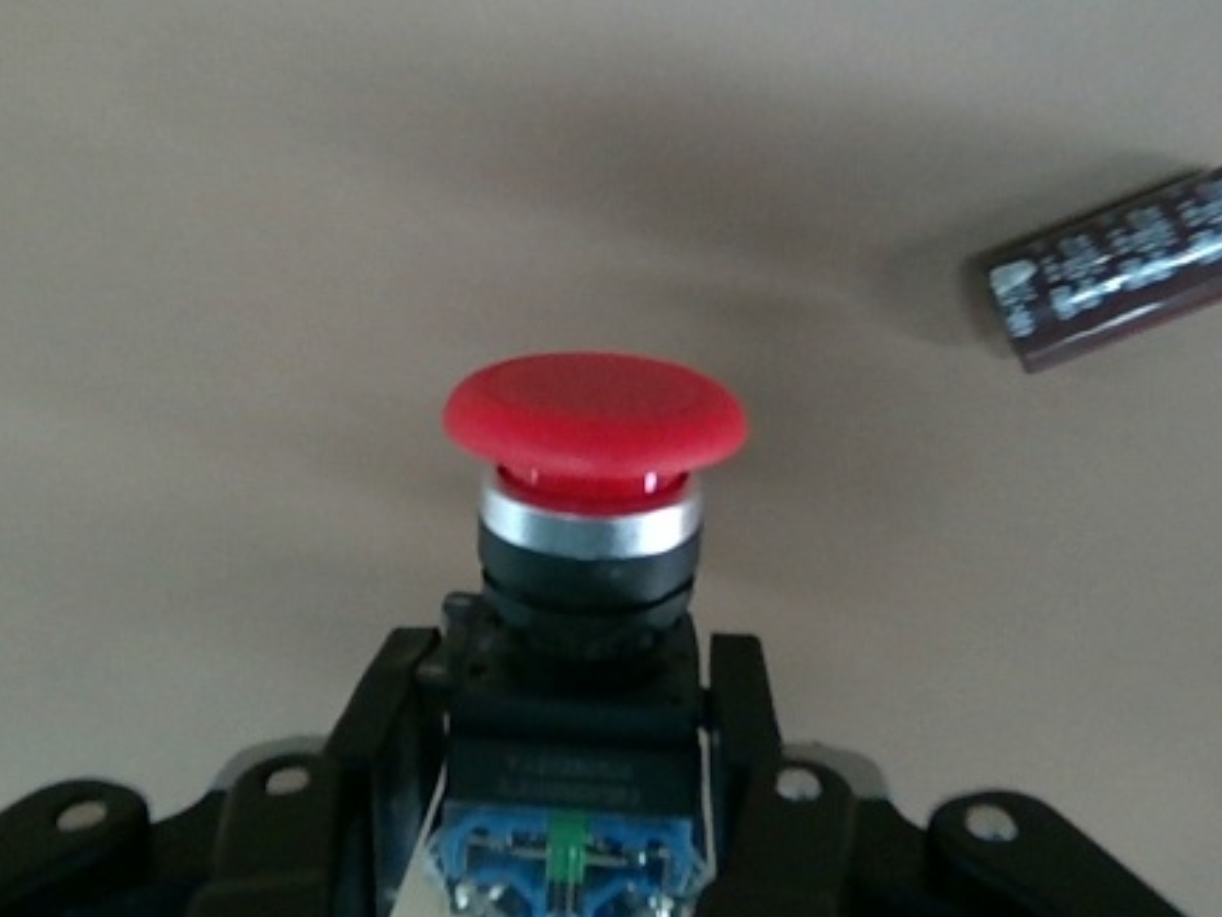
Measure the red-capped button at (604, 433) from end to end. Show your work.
True size ≈ 4.0 cm
Endpoints: (451, 433), (745, 433)
Size in pixels = 745 - 451 = 294 px
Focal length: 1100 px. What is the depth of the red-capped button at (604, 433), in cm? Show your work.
Distance from the camera = focal length * true size / size in pixels = 1100 * 4.0 / 294 = 15.0 cm
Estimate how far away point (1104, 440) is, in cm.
29.1
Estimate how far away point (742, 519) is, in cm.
31.0
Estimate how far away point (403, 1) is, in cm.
27.0
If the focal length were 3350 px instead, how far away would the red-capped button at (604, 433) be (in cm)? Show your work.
Distance from the camera = focal length * true size / size in pixels = 3350 * 4.0 / 294 = 45.6 cm
